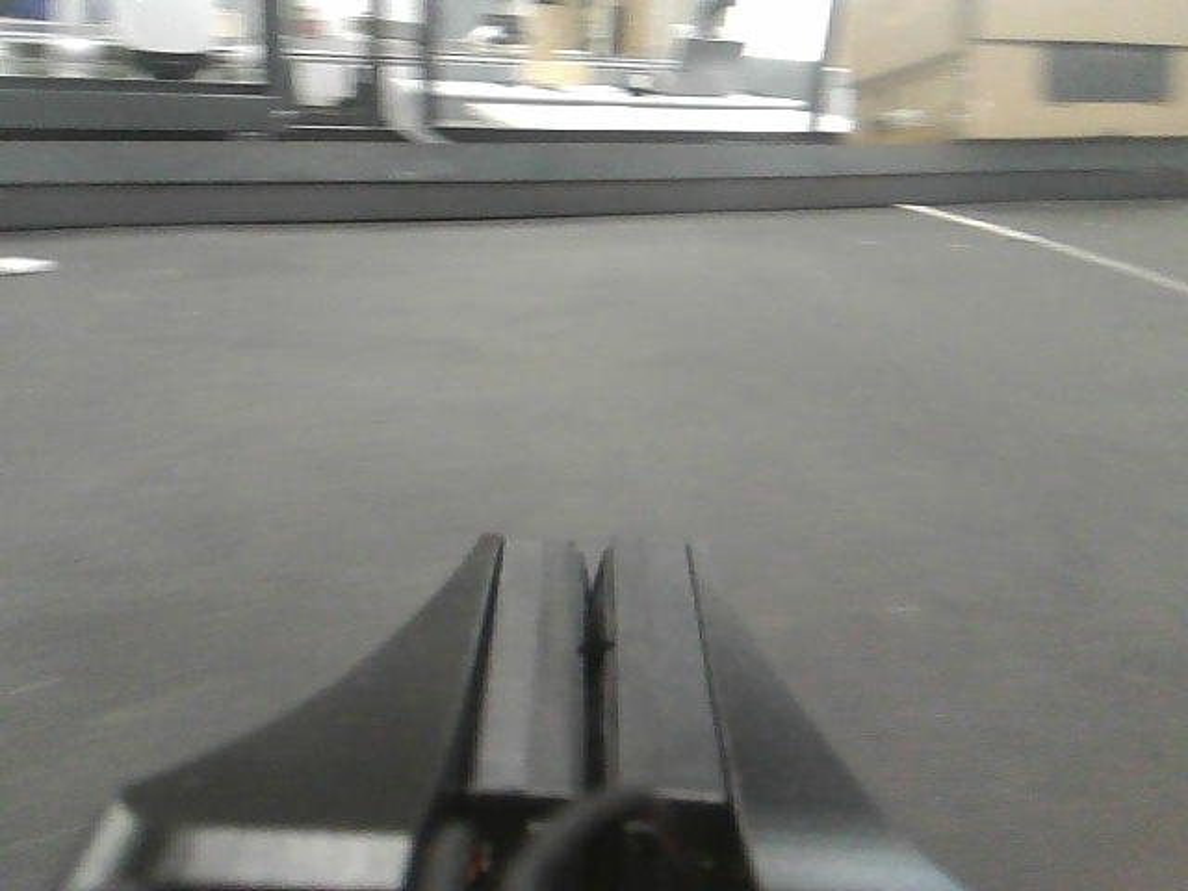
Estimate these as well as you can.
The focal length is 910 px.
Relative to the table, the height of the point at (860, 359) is 0.0 cm.
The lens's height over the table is 21.3 cm.
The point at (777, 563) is 0.0 cm above the table.
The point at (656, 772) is 15.4 cm above the table.
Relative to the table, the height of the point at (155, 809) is 16.2 cm.
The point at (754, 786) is 15.6 cm above the table.
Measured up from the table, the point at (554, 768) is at 15.1 cm.
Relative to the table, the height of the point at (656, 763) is 15.4 cm.
